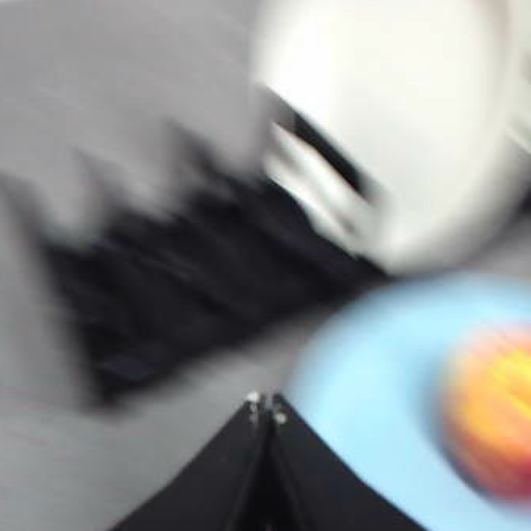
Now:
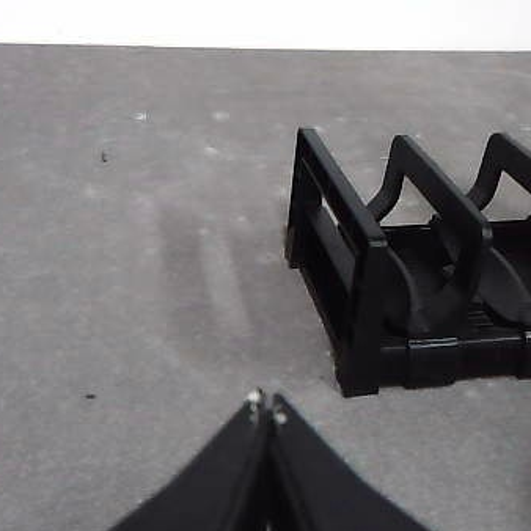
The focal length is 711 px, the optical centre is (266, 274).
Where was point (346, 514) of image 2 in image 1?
on the gripper
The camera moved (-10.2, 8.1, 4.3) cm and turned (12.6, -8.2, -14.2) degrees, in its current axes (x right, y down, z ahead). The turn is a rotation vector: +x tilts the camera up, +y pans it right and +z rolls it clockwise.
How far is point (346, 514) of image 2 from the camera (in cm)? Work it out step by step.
In image 1: it moves with the camera, so can't triangulate
Depth: about 8.7 cm
